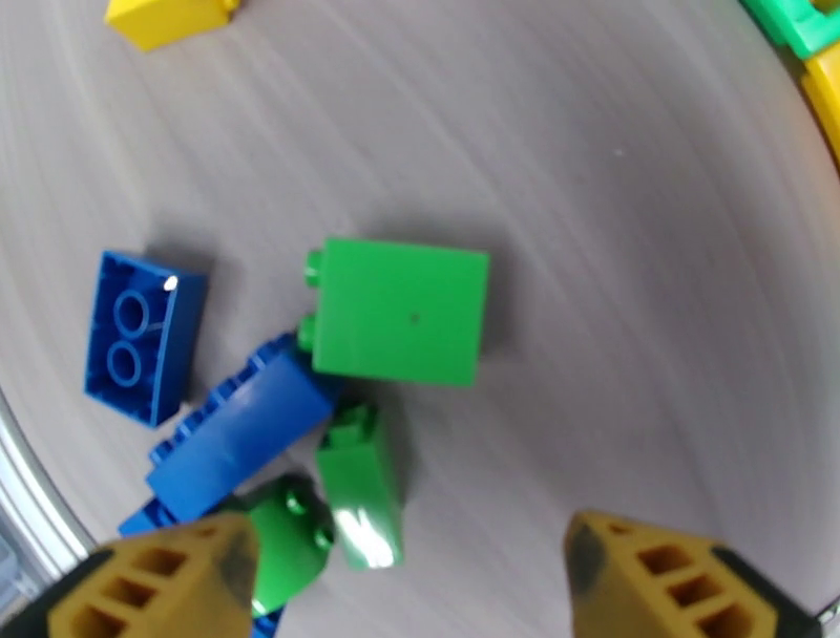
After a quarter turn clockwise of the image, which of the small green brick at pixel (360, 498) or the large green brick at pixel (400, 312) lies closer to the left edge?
the small green brick

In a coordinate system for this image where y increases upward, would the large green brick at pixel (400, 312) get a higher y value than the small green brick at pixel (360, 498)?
yes

